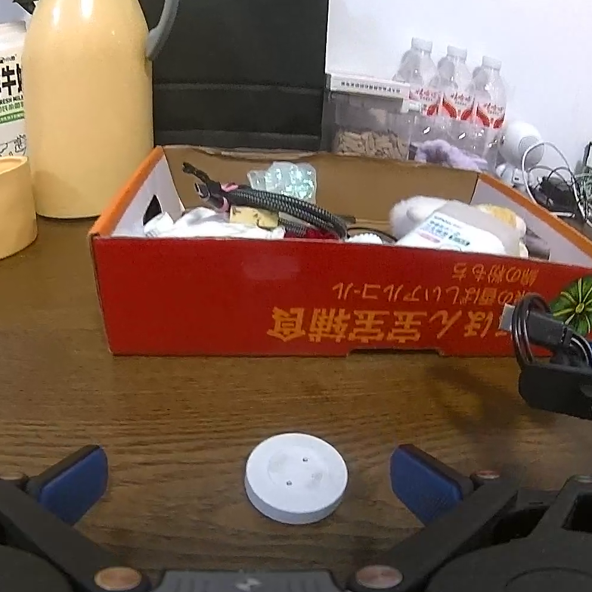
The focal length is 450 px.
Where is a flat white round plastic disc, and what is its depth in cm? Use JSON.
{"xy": [296, 486], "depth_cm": 16.7}
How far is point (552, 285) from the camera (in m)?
0.222
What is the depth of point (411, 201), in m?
0.359
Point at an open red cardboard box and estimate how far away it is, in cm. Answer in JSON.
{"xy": [312, 304], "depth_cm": 22.5}
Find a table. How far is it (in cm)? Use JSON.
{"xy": [14, 389], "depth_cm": 21.8}
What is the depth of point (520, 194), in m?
0.341
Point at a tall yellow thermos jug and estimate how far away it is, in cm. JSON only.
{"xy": [89, 101], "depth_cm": 36.3}
